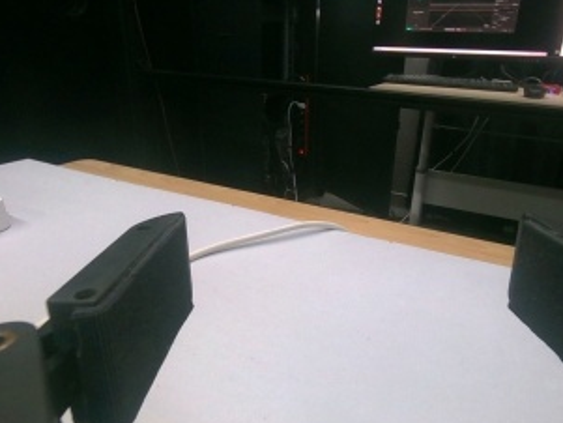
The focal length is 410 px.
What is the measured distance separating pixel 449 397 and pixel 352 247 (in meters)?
0.20

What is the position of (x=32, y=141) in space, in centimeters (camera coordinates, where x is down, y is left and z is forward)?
(-24.2, 85.2, 143.7)

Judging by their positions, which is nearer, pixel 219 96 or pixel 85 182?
pixel 85 182

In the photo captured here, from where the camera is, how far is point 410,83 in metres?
1.41

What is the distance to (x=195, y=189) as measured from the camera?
0.63 metres

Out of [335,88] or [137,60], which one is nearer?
[335,88]

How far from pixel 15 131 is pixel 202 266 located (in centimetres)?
132.6

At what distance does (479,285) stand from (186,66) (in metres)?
1.44

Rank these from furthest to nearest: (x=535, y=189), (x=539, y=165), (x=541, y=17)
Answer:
(x=539, y=165), (x=535, y=189), (x=541, y=17)

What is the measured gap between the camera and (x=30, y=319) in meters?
0.30

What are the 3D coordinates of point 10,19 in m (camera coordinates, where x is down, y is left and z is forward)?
(-0.597, 0.841, 1.298)

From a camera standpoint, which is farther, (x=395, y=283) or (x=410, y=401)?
(x=395, y=283)

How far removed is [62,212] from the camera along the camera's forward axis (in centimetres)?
49.1

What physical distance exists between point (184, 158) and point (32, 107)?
55.5cm

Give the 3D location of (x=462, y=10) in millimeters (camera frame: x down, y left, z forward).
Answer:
(-739, -667, 1441)

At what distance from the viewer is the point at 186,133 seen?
1.70 meters

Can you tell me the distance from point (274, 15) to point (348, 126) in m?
0.69

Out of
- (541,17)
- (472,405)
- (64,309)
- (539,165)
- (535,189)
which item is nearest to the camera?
(64,309)

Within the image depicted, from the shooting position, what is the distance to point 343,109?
7.315 feet

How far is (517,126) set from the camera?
1919 millimetres

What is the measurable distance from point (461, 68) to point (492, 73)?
126 mm

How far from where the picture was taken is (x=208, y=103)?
1.67m

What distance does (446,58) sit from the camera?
1.65m
